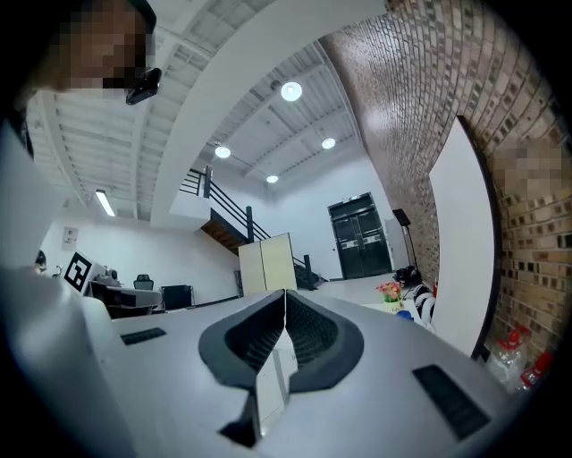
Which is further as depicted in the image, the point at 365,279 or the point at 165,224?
the point at 365,279

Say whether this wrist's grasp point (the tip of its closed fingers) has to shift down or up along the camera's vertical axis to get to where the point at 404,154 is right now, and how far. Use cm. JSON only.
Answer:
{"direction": "up", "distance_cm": 118.1}

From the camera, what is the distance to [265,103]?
3285 mm

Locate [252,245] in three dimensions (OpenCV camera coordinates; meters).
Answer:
(-0.928, 0.544, 3.593)

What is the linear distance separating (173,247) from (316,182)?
639.7cm

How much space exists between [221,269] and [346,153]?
7299 millimetres

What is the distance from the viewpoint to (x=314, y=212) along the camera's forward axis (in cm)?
625.3

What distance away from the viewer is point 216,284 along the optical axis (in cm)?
415.1

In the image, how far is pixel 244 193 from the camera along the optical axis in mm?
6214

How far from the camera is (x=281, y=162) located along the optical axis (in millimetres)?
6474

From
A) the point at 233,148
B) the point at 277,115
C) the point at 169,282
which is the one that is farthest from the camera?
the point at 233,148

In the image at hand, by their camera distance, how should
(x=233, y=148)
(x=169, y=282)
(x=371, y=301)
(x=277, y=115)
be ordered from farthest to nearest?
(x=233, y=148), (x=277, y=115), (x=169, y=282), (x=371, y=301)

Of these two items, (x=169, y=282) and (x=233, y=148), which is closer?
(x=169, y=282)

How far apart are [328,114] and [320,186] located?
122.54 inches

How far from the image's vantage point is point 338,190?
18.744 ft

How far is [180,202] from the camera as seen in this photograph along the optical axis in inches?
106.95

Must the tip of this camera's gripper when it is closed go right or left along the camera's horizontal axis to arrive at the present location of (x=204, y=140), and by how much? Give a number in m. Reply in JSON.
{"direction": "left", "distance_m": 0.890}

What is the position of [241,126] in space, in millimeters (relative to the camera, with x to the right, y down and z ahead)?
(-1548, -3432, 3930)

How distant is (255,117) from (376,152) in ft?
13.14

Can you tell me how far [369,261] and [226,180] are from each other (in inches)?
271.97

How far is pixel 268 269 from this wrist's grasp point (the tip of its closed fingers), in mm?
3294

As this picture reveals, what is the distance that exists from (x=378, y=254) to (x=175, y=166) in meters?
6.17

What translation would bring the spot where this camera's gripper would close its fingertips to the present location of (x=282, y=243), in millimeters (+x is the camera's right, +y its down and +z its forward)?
(-76, 365, 2973)

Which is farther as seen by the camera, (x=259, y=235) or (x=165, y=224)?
(x=259, y=235)

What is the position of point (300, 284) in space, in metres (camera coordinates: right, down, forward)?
(0.552, 2.259, 4.952)

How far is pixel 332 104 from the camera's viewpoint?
12.201 ft

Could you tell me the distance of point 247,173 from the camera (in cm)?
642.3
